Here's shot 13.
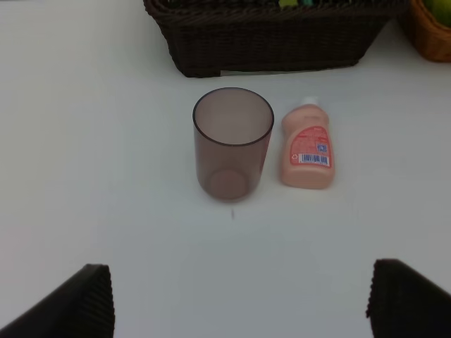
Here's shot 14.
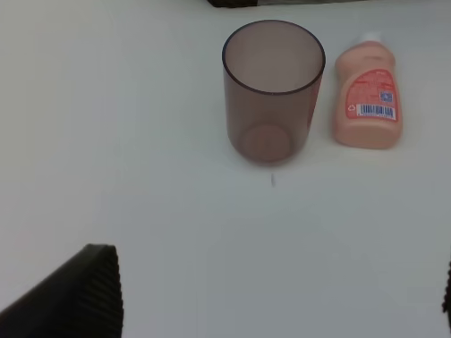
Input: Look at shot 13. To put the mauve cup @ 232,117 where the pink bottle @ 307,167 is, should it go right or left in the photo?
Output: right
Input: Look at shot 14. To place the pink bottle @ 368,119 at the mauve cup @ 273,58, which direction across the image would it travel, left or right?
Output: left
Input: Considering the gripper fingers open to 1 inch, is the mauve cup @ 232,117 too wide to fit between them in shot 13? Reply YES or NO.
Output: YES
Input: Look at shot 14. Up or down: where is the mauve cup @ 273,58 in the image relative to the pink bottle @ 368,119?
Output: up
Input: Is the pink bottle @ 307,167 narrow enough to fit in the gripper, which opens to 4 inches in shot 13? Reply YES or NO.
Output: YES
